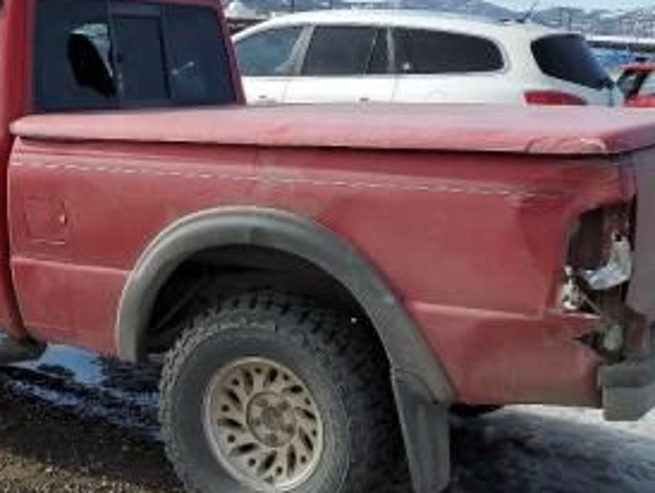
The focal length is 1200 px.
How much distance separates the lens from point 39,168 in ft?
14.4

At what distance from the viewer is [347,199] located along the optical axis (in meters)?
3.80

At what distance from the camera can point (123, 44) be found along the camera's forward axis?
514 cm

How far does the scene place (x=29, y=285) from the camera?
4.48 meters

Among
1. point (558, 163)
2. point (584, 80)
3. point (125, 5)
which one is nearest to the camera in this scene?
point (558, 163)

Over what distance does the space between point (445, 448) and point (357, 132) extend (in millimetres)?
1063

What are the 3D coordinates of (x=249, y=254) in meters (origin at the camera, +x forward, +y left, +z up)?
(4.13, 0.27, -0.03)

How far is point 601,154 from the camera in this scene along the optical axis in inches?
136

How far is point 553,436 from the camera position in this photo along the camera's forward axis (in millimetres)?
5400

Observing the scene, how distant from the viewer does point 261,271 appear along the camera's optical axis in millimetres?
4246

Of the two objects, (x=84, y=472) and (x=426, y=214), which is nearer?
(x=426, y=214)

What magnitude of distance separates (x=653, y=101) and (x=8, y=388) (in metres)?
13.6

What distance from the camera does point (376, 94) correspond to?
32.4ft

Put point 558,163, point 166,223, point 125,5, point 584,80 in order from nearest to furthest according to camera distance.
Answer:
point 558,163, point 166,223, point 125,5, point 584,80

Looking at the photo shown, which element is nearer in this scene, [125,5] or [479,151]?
[479,151]

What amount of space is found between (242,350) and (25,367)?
2.28m

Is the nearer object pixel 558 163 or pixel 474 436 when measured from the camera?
pixel 558 163

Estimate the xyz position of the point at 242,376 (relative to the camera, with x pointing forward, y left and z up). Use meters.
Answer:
(4.17, 0.30, -0.45)

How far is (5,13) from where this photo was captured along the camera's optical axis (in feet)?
15.1

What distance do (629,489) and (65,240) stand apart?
2388 mm

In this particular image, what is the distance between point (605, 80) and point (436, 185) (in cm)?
739

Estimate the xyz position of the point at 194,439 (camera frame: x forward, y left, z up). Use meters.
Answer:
(4.23, 0.47, -0.69)

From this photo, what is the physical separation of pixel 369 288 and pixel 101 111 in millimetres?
1657
